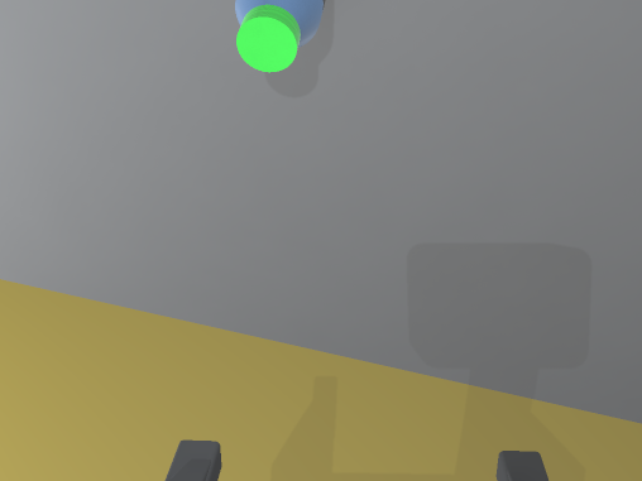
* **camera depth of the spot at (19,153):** 22.3 in
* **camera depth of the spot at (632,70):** 17.9 in
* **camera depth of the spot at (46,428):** 25.1 in
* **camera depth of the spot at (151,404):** 26.6 in
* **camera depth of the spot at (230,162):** 21.6 in
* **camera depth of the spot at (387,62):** 18.6 in
